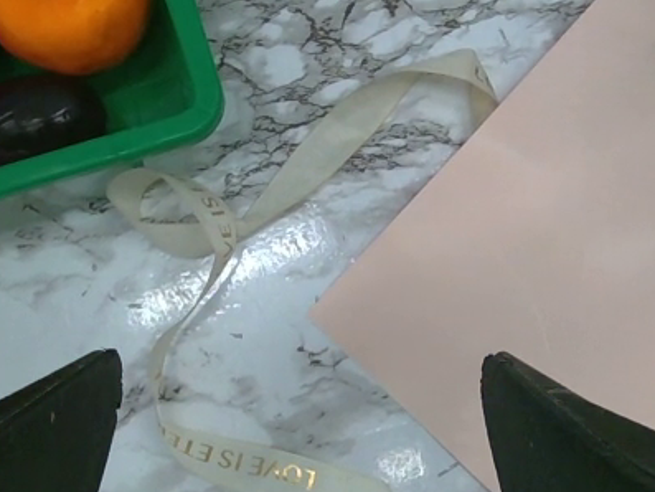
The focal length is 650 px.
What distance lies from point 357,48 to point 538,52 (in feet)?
0.310

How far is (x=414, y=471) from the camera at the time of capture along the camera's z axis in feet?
1.064

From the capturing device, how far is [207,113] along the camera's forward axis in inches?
10.70

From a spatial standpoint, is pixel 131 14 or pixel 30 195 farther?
pixel 30 195

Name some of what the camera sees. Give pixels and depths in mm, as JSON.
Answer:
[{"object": "cream ribbon", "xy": [278, 477], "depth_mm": 315}]

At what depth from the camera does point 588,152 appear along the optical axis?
0.337 m

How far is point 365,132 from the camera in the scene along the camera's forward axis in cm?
33.5

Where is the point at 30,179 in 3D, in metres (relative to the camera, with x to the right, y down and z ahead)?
(-0.124, -0.028, 0.270)

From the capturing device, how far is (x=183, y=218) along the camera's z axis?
0.323m

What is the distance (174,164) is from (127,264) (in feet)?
0.184

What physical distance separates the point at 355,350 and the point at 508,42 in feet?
0.585

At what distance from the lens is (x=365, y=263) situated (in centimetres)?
33.0

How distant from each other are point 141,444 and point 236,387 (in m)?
0.057

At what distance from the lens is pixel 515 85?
0.340m

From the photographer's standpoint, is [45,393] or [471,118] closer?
[45,393]

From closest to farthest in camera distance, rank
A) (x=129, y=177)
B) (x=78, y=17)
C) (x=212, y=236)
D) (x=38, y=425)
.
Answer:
(x=38, y=425)
(x=78, y=17)
(x=129, y=177)
(x=212, y=236)

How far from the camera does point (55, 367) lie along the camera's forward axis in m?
0.323

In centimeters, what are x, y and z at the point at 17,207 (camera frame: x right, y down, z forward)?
(-15.8, -2.0, 32.8)
